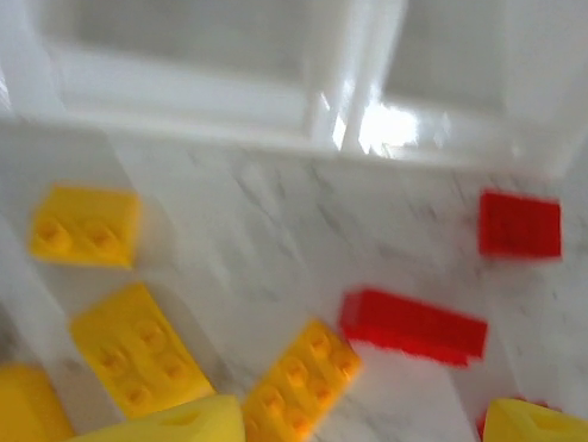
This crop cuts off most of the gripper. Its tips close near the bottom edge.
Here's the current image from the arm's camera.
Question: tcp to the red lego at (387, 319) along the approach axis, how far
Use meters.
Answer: 0.097

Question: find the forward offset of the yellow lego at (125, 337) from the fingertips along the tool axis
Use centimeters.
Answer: 7.3

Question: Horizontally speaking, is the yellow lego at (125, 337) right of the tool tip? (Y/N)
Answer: N

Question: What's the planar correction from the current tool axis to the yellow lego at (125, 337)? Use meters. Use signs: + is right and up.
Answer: (-0.093, -0.036)

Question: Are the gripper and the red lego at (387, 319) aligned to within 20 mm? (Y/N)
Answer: N

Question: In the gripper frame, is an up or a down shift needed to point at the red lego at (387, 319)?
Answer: down

